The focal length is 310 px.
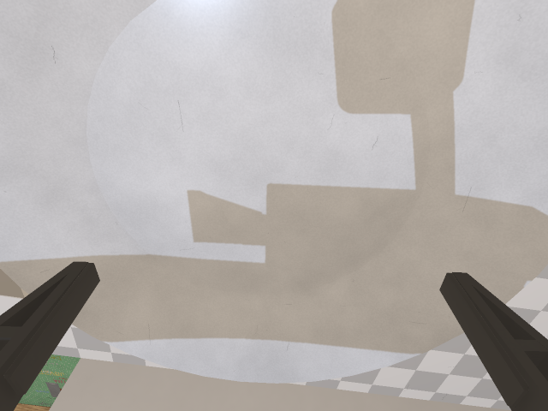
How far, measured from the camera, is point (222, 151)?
0.137m

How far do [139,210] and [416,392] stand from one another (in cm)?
23.4

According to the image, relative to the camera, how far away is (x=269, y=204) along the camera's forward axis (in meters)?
0.150

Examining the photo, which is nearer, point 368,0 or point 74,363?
point 368,0

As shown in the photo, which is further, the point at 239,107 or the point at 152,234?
the point at 152,234

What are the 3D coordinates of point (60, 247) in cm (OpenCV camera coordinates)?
(-10.6, 2.1, 15.7)

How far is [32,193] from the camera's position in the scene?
142mm

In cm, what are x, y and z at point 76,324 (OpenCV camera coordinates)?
(-10.8, 6.5, 17.2)

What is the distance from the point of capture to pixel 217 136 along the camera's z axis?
0.437 feet

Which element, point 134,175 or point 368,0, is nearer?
point 368,0

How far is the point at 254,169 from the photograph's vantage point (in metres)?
0.141

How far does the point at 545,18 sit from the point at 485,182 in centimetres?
5.9

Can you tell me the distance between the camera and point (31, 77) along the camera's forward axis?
0.389ft

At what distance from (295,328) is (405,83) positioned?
141 millimetres

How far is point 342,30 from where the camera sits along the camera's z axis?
0.363 ft

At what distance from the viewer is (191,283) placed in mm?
179

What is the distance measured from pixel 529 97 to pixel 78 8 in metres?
0.158
